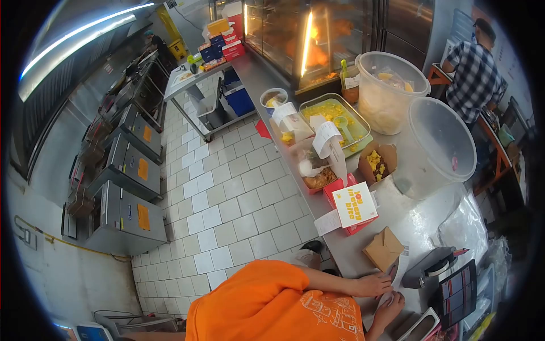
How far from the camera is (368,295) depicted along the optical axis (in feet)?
1.135

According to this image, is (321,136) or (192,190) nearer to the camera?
(321,136)

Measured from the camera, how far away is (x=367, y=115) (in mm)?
603

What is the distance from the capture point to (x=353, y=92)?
26.60 inches

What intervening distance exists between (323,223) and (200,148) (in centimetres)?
176.0

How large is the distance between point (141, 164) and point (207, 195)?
779 millimetres

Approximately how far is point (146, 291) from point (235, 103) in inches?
89.51

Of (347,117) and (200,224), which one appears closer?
(347,117)

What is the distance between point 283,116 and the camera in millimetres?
591

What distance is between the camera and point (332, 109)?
0.722m

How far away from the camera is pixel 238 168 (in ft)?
5.367

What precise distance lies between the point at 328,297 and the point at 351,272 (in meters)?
0.131

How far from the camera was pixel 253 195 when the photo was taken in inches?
59.07

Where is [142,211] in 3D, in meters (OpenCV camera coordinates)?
(-1.135, 0.349, 1.159)

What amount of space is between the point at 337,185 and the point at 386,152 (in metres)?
0.221

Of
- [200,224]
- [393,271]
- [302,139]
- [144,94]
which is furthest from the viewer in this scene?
[144,94]

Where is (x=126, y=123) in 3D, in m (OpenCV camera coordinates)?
(-1.460, -0.463, 1.210)

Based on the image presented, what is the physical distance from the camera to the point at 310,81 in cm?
64.6

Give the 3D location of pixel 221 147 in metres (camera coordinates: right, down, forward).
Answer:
(-0.569, -0.249, 1.820)

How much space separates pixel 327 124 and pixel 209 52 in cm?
126.7

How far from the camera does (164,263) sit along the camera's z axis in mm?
1295

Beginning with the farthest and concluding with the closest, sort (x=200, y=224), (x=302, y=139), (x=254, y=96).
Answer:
(x=200, y=224), (x=254, y=96), (x=302, y=139)

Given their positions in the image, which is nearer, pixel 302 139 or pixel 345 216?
pixel 345 216
